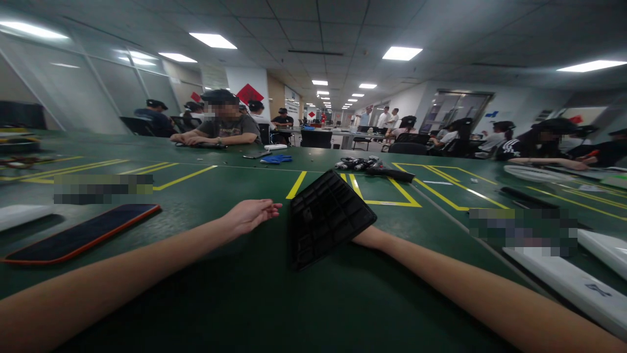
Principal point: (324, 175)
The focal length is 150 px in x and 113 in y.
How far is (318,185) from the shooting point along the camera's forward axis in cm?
37.7

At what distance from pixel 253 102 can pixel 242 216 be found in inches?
107.91

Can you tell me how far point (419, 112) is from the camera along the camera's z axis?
20.844 feet

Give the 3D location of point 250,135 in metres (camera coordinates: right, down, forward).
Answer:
(-0.604, -0.433, 1.241)

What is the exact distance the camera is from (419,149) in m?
1.649

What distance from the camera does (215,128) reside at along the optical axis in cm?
130.7

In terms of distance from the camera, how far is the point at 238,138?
1149 millimetres

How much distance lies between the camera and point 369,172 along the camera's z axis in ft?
2.229

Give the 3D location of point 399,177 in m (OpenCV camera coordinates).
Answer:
(0.322, 0.010, 0.652)

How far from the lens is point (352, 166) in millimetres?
741

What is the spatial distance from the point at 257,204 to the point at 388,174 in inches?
22.14

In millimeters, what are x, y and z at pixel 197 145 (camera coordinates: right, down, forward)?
(-855, -269, 1025)

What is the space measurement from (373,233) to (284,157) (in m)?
0.696

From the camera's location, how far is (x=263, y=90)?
5.098 metres

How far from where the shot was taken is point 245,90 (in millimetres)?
5166
